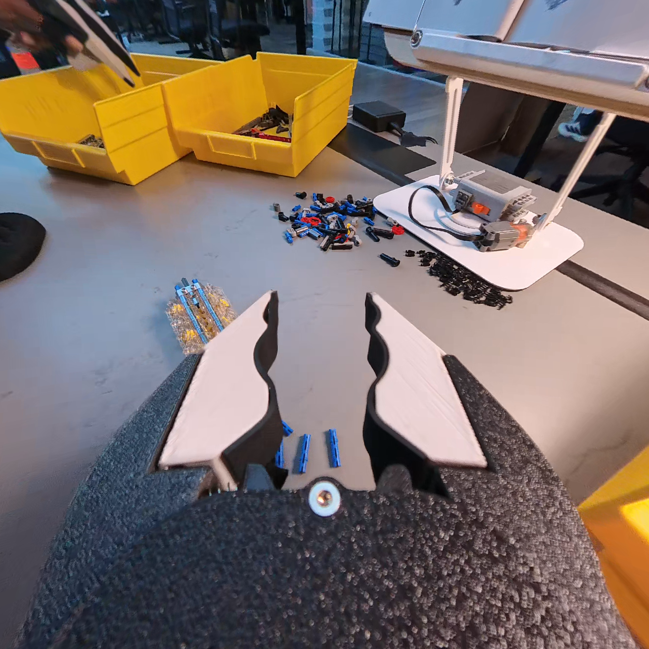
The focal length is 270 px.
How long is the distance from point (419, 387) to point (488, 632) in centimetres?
5.0

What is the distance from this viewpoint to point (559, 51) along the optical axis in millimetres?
188

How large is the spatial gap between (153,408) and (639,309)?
403mm

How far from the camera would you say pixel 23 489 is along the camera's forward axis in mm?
170

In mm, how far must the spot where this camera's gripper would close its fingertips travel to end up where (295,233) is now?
209

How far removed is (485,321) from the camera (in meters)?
0.255

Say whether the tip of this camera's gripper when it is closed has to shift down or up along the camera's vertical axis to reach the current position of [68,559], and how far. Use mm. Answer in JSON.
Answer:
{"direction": "down", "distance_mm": 55}

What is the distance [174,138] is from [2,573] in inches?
21.08

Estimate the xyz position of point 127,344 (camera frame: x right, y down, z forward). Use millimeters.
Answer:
(-172, 17, 237)

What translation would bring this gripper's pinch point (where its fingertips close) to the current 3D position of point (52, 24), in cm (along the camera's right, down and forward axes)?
(-36.3, -38.6, 21.0)

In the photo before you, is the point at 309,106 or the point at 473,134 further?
the point at 473,134

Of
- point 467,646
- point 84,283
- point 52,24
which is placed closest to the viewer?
point 467,646

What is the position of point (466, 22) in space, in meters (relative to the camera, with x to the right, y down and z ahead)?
(0.119, -0.253, 0.228)

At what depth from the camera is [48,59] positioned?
176.7 cm

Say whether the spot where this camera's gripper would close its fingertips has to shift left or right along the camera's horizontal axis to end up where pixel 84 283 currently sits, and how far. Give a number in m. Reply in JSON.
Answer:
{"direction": "left", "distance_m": 0.250}

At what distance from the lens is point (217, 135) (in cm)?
40.8

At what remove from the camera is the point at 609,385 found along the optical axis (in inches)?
8.49

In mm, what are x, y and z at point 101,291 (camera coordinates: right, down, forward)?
(-227, -33, 277)

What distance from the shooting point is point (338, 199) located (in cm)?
39.5

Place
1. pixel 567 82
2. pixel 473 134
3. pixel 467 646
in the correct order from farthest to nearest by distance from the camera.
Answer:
pixel 473 134 → pixel 567 82 → pixel 467 646

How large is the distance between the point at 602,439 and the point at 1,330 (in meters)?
0.494

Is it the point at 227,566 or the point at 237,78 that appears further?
the point at 237,78

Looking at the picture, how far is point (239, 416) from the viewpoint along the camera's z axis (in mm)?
72

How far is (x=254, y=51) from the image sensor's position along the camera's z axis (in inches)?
115.34

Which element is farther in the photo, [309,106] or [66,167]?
[66,167]

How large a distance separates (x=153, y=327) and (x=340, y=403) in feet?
0.600

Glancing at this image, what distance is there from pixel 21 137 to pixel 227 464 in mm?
605
